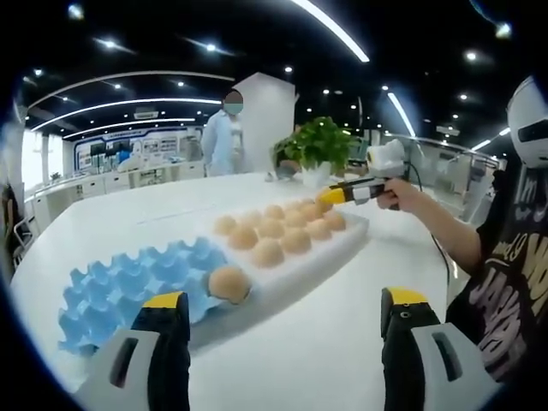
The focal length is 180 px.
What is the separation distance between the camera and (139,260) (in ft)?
0.59

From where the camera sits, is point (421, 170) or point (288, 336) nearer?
point (288, 336)

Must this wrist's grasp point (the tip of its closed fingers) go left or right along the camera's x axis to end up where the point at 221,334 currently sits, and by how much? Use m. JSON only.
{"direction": "left", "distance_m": 0.053}

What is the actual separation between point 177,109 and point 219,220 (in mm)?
6161

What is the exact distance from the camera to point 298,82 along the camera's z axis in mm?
3451

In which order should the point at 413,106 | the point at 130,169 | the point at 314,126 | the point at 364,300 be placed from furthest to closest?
the point at 413,106 > the point at 130,169 > the point at 314,126 > the point at 364,300

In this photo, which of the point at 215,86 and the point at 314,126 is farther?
the point at 215,86

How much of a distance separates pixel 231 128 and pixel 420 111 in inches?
188.82

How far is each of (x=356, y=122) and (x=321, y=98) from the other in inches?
44.71

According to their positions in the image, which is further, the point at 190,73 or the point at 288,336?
the point at 190,73

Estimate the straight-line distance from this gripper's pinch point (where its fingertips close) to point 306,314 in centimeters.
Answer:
7.7

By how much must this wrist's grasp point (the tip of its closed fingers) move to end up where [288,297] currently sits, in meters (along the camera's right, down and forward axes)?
(0.010, 0.050, 0.065)

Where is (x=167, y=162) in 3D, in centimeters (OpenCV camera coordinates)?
(-199.0, -82.6, 263.6)

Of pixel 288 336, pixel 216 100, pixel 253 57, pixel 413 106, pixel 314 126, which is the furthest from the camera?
pixel 216 100

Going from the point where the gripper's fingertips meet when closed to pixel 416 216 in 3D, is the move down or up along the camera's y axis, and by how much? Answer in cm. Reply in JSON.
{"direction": "up", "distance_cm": 3.6}

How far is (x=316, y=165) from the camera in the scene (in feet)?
2.55

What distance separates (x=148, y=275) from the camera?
0.15 metres

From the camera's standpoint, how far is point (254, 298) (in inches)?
6.54

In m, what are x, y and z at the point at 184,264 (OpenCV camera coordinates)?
(-0.116, 0.065, 0.188)

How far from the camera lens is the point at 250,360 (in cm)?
11.0

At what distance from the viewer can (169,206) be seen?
1.630ft

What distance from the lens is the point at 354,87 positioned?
3251 mm

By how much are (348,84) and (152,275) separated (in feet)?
14.82

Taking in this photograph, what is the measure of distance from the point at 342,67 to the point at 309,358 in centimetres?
410.6

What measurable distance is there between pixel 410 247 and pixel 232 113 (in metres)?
1.77

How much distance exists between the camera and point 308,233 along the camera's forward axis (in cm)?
26.3

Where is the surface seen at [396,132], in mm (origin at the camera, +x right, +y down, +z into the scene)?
(3563, -2387, 4404)
